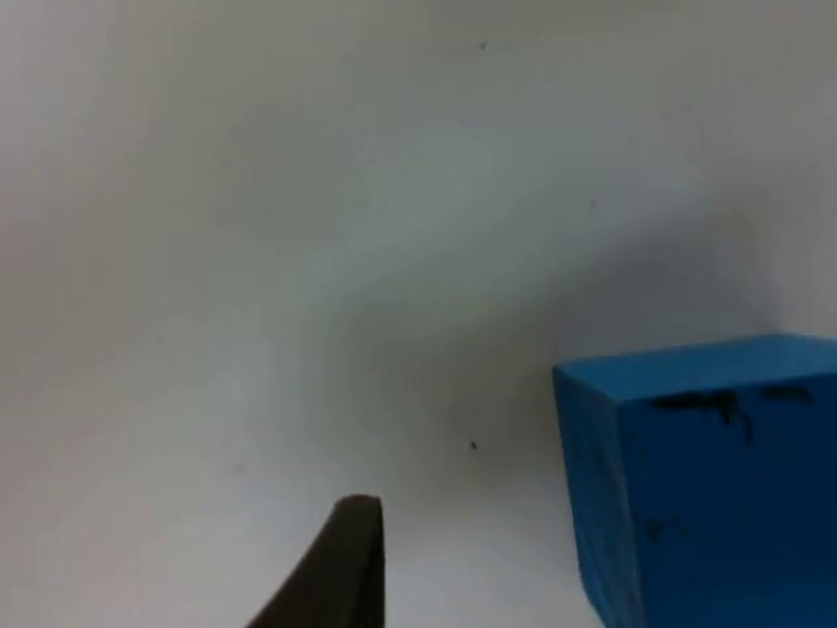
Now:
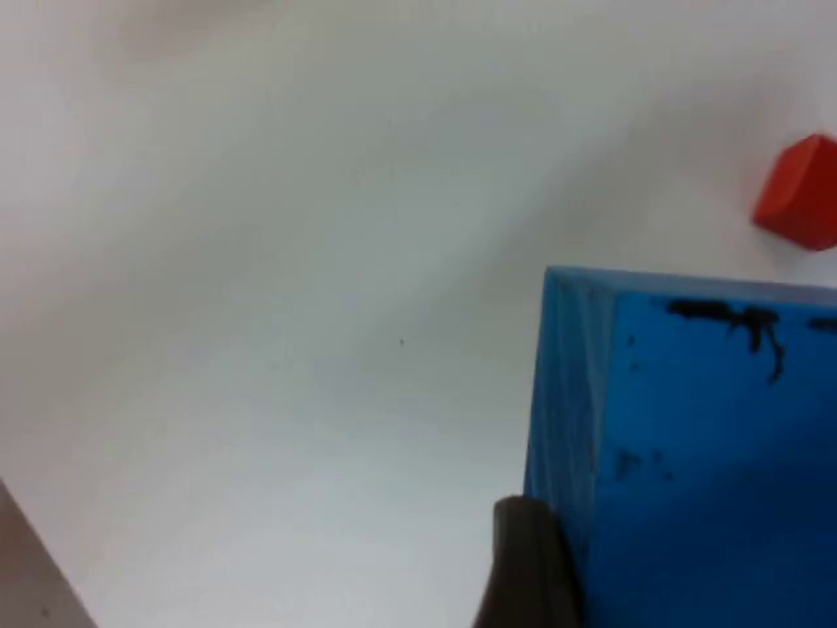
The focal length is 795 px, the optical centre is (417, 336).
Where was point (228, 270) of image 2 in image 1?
[160, 280]
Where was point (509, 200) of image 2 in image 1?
[693, 189]
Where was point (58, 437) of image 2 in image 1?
out of view
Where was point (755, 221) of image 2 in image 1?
out of view
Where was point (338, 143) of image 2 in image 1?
[380, 52]
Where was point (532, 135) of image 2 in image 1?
[752, 65]
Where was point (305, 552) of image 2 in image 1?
out of view
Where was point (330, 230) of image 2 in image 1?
[353, 221]
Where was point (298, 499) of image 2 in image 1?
out of view
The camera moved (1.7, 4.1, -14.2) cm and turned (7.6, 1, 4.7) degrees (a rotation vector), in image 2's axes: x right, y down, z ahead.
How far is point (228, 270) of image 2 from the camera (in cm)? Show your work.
Same point in image 1: (160, 280)
Lens distortion: small
With the camera's turn undone = (160, 280) rotated by (-7.6, -1, -4.7) degrees = (145, 407)
Shift in y = 407 - 270 = 137 px
Pixels from centre = 407 - 336 = 71 px
Depth = (focal length × move down - pixels from centre × move ahead) / shift = (795 × 4.1 - 71 × (-14.2)) / 137 = (3259.5 - (-1008.2)) / 137 = 4267.7 / 137 = 31.2 cm
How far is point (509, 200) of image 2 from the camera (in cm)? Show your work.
Same point in image 1: (693, 189)
Lens distortion: small
With the camera's turn undone = (693, 189) rotated by (-7.6, -1, -4.7) degrees = (665, 276)
Shift in x = 665 - 509 = 156 px
Pixels from centre = 665 - 417 = 248 px
Depth = (focal length × move right - pixels from centre × move ahead) / shift = (795 × 1.7 - 248 × (-14.2)) / 156 = (1351.5 - (-3521.6)) / 156 = 4873.1 / 156 = 31.2 cm
